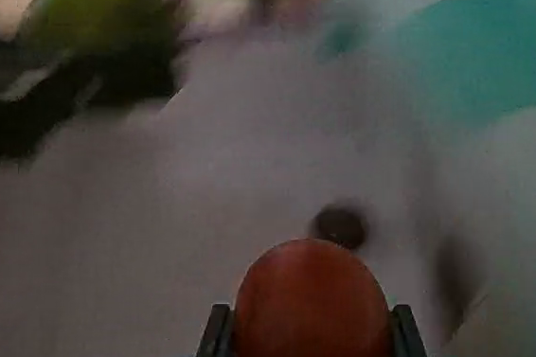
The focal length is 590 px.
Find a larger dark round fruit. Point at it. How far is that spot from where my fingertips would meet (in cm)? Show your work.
Where the fingertips would meet: pixel (310, 340), depth ≈ 12.9 cm
Larger dark round fruit: pixel (313, 314), depth ≈ 10.5 cm
Forward = object depth - fingertip depth = 10.5 - 12.9 = -2.4 cm
Right of the fingertips ≈ 0.0 cm
Down from the fingertips ≈ -1.2 cm
Total distance = √(forward² + right² + down²) = √((-2.4)² + 0.0² + (-1.2)²) = 2.7 cm
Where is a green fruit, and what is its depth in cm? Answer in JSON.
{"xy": [87, 11], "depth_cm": 23.1}
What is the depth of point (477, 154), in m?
0.182
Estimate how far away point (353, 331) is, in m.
0.105
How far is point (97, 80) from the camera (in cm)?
19.0
